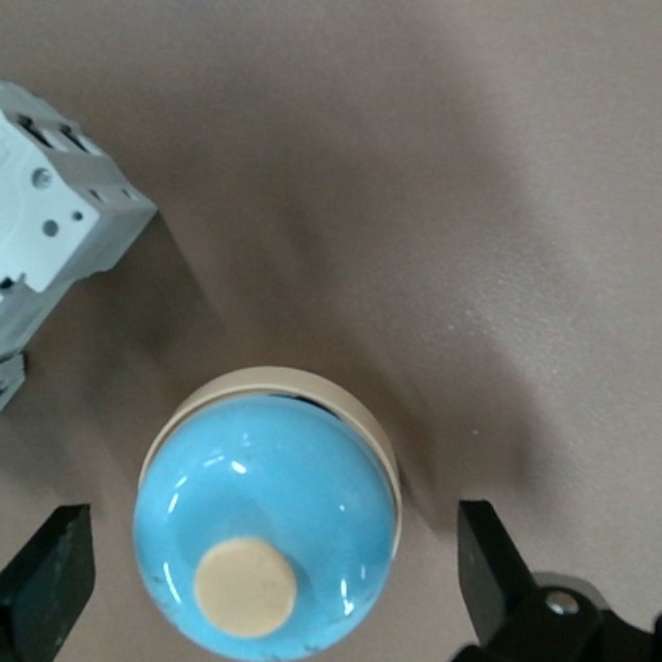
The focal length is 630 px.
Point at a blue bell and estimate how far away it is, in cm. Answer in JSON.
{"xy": [266, 528], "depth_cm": 12.0}
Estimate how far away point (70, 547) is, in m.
0.136
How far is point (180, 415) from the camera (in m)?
0.145
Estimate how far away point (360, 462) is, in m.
0.134
